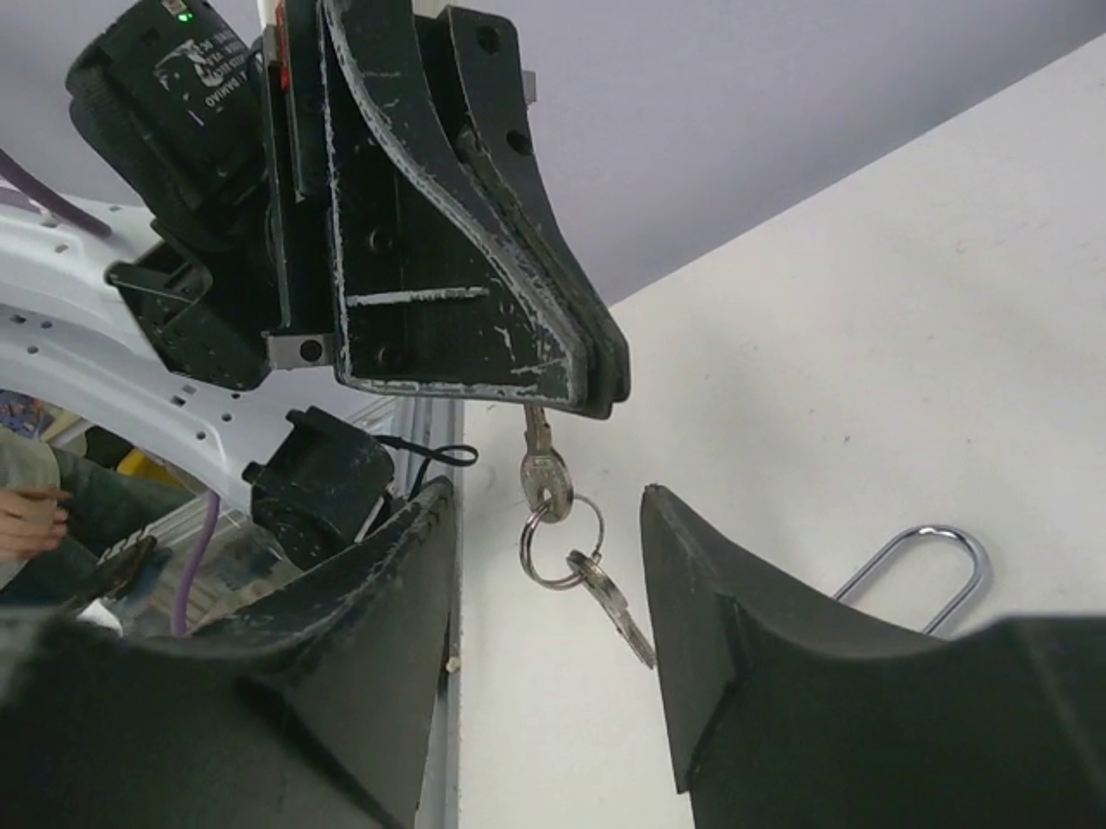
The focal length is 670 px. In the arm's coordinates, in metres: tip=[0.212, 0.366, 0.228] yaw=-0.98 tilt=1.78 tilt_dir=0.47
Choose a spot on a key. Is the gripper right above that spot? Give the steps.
Key: at (540, 463)
Going straight down, the gripper lands at: (549, 498)
Offset right in the image: about 0.002 m
Offset up in the image: about 0.005 m
Image right, in the arm's axes = (cos(yaw), sin(yaw)) = (cos(-0.98), sin(-0.98)) = (0.557, -0.830)
Image up, in the arm's axes = (-sin(yaw), cos(yaw)) = (0.830, 0.557)
Move = offset right * image right + offset up * image up = 0.002 * (0.557, -0.830) + 0.005 * (0.830, 0.557) = (0.005, 0.001) m
Goal = tip + move = (0.212, 0.366) + (0.005, 0.001) = (0.217, 0.367) m
Length of the move = sqrt(0.005^2 + 0.001^2) = 0.005 m
Lined up (within 0.02 m)? 0.005 < 0.02, so yes
